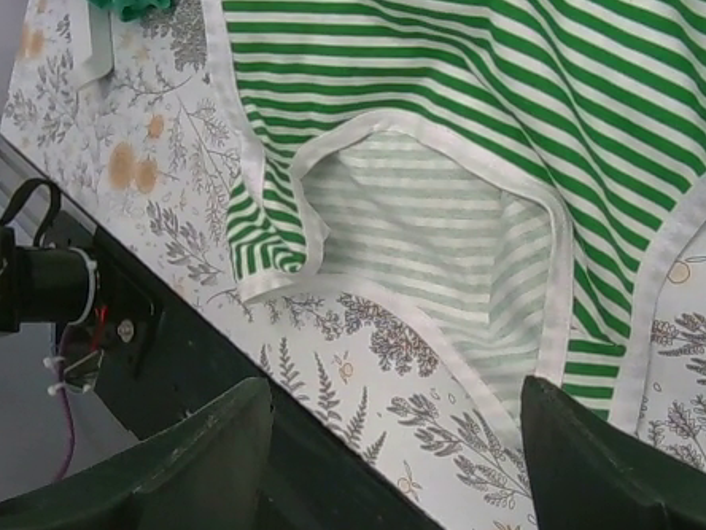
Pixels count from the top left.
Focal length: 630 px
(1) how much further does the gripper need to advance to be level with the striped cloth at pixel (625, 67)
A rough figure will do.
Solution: 15 cm or so.
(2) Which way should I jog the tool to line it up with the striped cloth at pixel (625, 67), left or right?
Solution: Hmm, right.
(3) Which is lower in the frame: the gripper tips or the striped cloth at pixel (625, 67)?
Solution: In the frame, the gripper tips appear lower than the striped cloth at pixel (625, 67).
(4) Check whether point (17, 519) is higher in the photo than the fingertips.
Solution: No.
